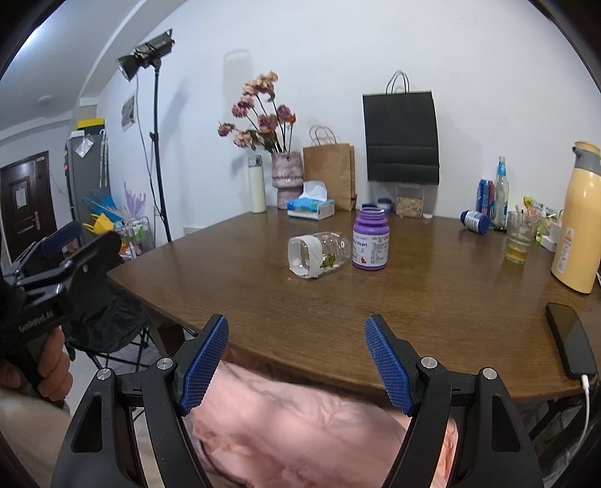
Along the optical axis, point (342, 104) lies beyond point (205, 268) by 34.4cm.
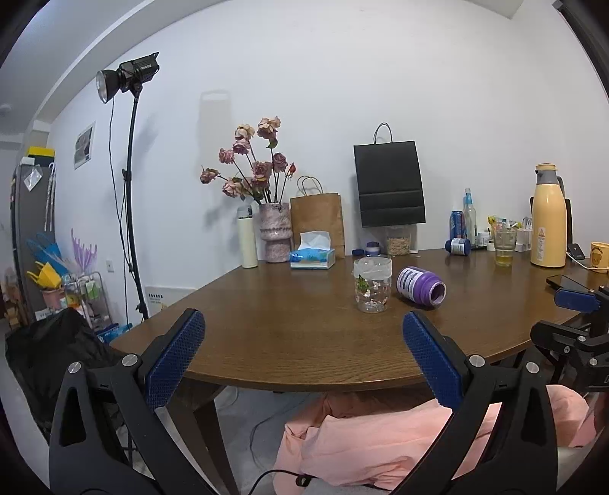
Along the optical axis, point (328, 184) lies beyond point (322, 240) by 17.5cm.
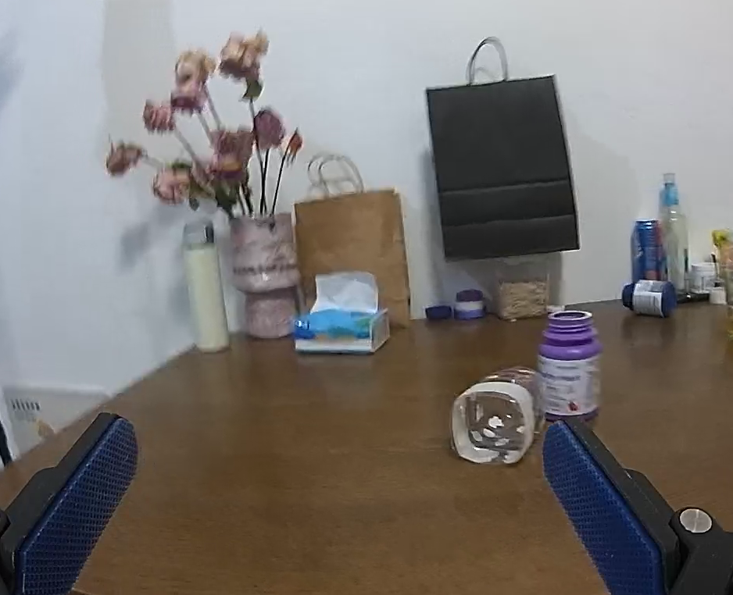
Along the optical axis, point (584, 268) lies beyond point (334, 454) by 54.1cm.
